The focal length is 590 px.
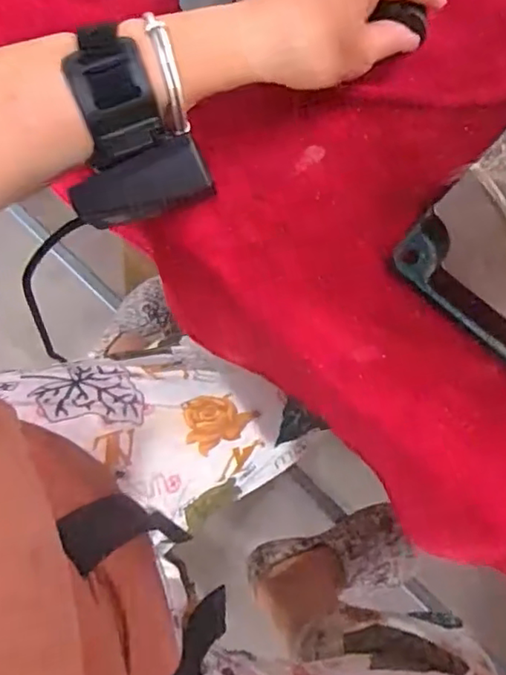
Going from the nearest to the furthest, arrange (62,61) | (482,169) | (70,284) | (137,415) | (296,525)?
1. (62,61)
2. (482,169)
3. (137,415)
4. (296,525)
5. (70,284)

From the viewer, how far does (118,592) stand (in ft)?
1.069

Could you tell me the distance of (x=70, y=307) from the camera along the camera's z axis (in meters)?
1.190

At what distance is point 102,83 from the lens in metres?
0.263

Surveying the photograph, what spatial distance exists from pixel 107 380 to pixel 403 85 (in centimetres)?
29.6

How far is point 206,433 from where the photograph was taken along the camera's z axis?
464 millimetres

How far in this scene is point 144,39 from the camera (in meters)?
0.269

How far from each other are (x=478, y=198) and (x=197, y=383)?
0.859 ft

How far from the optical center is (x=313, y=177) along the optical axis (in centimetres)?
33.6

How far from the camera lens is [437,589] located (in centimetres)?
78.5

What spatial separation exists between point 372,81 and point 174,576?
1.214 ft

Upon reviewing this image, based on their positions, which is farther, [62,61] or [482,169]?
[482,169]

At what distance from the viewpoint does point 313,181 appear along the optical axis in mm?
337

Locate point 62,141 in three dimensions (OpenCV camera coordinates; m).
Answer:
(-0.093, -0.098, 0.278)

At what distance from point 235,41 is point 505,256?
17.1 centimetres

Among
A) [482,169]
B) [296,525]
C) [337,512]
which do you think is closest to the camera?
[482,169]

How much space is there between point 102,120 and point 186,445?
0.260 metres

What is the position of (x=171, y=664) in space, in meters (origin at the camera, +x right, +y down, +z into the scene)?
(-0.044, 0.166, 0.340)

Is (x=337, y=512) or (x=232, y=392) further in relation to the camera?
(x=337, y=512)

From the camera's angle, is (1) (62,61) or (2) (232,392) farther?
(2) (232,392)

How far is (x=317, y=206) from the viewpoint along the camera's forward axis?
343mm

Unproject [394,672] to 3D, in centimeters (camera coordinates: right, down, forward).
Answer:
(9.8, 22.6, 45.4)

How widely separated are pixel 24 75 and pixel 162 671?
12.01 inches
